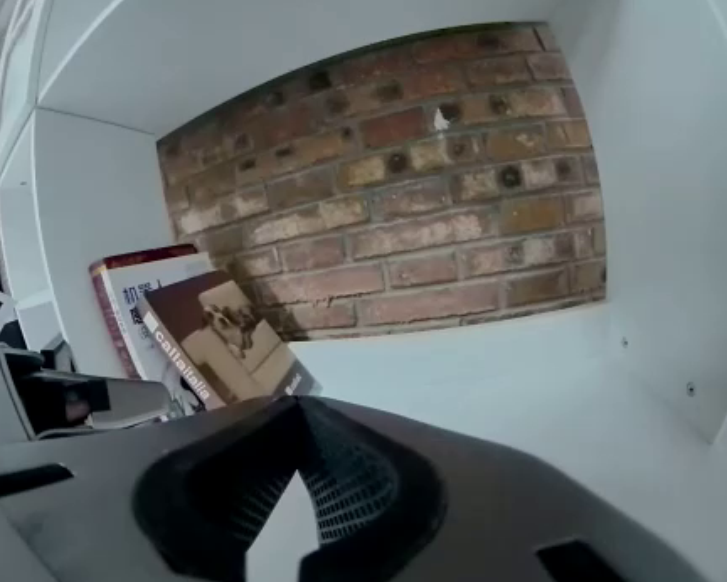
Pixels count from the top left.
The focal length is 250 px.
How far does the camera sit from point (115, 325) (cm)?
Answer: 21.6 centimeters.
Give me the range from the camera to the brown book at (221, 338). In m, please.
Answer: 0.290 meters.
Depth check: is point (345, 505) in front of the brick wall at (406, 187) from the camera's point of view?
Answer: Yes.
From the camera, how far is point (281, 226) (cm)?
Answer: 43.1 centimeters.
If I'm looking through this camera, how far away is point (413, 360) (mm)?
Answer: 380 millimeters.
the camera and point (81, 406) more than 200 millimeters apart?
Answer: No.
